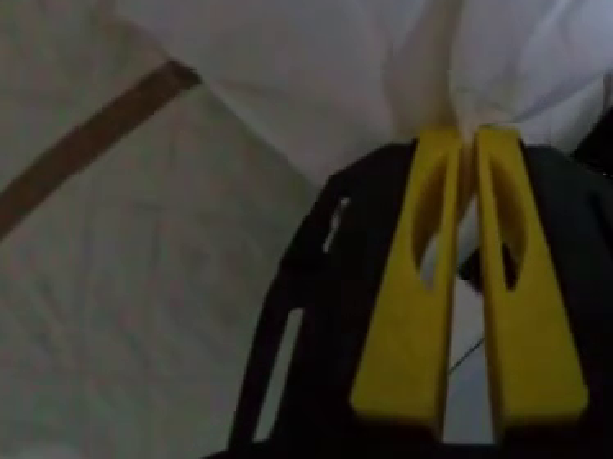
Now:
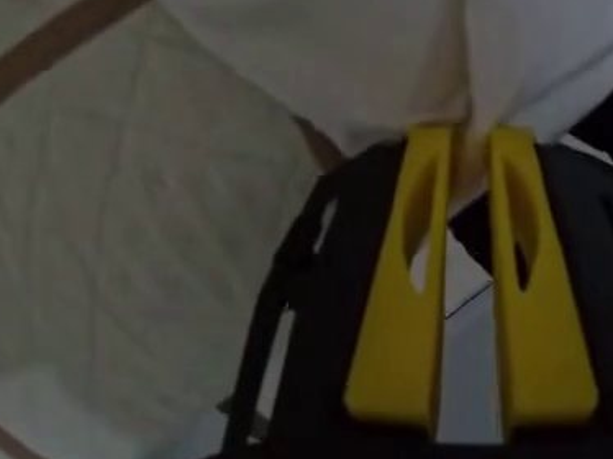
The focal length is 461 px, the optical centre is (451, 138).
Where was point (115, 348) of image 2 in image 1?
[169, 421]
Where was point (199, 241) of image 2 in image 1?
[243, 311]
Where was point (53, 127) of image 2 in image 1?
[96, 217]
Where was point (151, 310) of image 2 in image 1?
[202, 381]
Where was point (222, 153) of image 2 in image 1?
[257, 227]
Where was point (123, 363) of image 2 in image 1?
[178, 434]
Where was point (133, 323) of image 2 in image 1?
[185, 395]
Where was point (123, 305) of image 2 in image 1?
[175, 379]
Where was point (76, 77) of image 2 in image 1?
[115, 169]
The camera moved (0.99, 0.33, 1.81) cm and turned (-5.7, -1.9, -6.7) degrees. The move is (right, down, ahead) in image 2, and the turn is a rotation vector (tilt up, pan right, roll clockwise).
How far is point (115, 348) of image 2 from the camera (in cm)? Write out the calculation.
Same point in image 1: (169, 421)
Lens distortion: too large to triangulate
Depth ≈ 13.7 cm
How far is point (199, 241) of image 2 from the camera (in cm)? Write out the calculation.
Same point in image 1: (243, 311)
Lens distortion: too large to triangulate
Depth ≈ 14.9 cm
